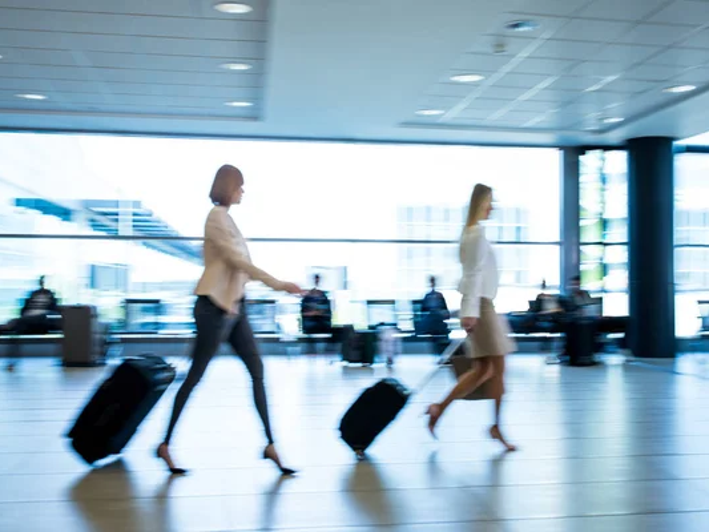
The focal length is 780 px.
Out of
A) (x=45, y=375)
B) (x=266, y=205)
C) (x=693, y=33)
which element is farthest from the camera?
(x=266, y=205)

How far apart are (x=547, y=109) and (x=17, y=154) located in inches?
364

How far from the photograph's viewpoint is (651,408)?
7281mm

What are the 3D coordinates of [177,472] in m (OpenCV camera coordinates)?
(-1.05, 1.22, 4.63)

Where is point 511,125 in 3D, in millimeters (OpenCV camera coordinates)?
(2635, -2355, 13053)

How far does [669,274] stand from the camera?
44.0ft

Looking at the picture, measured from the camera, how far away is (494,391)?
549cm

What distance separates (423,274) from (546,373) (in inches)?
184

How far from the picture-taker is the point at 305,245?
1486 centimetres

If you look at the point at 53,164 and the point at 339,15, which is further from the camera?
the point at 53,164

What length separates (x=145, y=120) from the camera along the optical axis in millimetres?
12858

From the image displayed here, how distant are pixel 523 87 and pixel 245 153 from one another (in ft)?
20.1

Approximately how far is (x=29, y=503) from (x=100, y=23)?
542 cm

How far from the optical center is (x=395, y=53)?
874cm

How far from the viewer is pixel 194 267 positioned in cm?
1465

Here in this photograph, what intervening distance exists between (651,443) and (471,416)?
5.50ft

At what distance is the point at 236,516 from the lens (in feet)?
12.3

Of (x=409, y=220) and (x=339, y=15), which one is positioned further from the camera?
(x=409, y=220)

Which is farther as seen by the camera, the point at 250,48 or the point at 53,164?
the point at 53,164

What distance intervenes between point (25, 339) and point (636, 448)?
11468 mm

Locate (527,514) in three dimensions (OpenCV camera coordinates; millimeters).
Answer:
(838, 1202, 3767)

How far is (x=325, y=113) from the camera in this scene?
12085 millimetres

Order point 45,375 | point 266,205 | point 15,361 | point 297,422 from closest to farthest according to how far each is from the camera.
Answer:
point 297,422 → point 45,375 → point 15,361 → point 266,205
